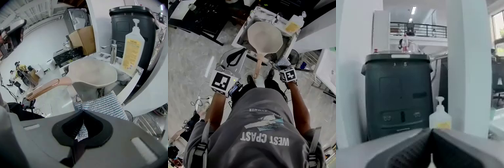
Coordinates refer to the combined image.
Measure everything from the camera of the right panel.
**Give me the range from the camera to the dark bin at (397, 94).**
About 2.9 ft

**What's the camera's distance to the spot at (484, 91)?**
About 2.3 ft

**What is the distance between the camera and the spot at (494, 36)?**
About 20.0 ft

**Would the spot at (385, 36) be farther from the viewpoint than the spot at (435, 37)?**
No

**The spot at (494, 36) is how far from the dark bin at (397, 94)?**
About 25.1 ft

